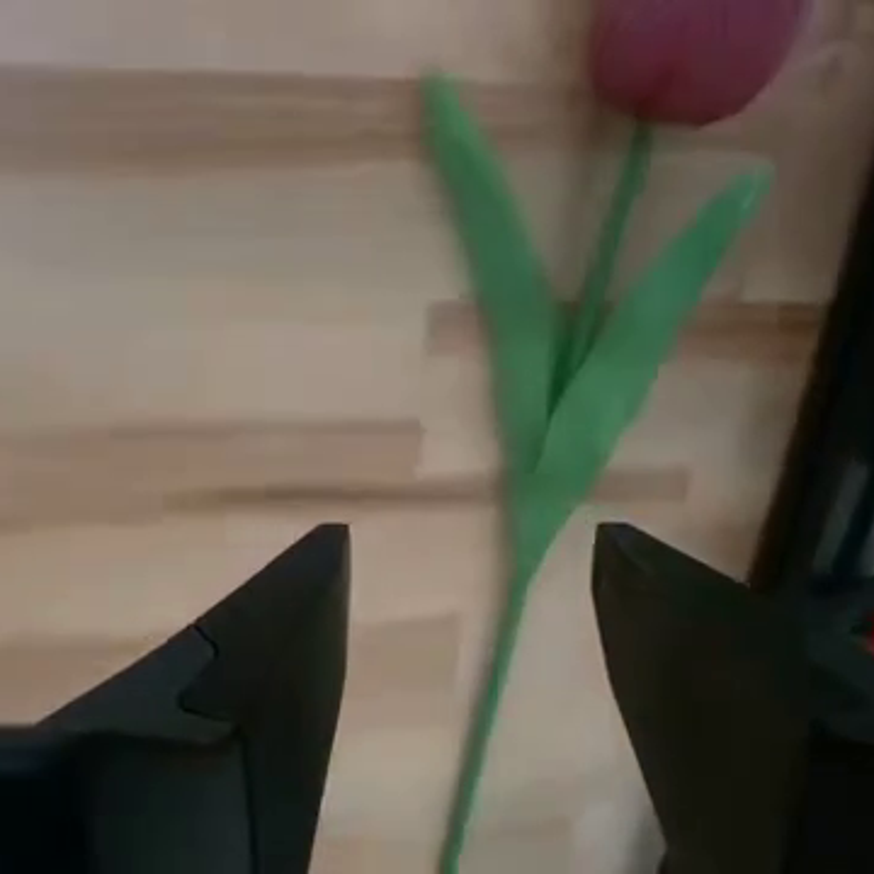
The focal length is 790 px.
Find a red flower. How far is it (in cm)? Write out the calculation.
Pixel: (688, 52)
Opposite edges: (591, 63), (780, 63)
Size in pixels = 780 - 591 = 189 px
Actual size ≈ 3.2 cm
Depth = focal length * actual size / size in pixels = 790 * 3.2 / 189 = 13.4 cm
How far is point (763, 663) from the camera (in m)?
0.067
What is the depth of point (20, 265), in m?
0.151
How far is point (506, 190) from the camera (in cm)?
15.7
